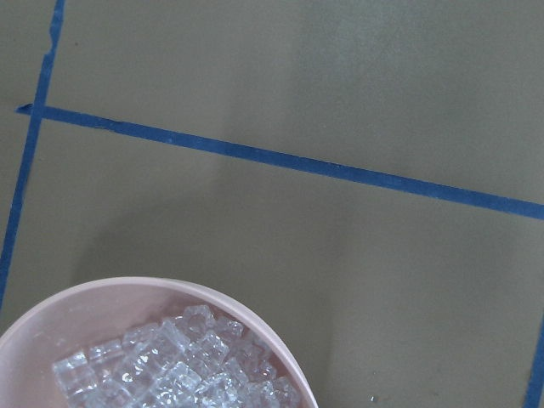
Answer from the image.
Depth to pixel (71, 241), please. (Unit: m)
0.309
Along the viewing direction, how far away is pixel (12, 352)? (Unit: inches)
8.6
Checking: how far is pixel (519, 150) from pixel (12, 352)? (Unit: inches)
13.5
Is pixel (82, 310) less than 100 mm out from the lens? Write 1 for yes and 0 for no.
0
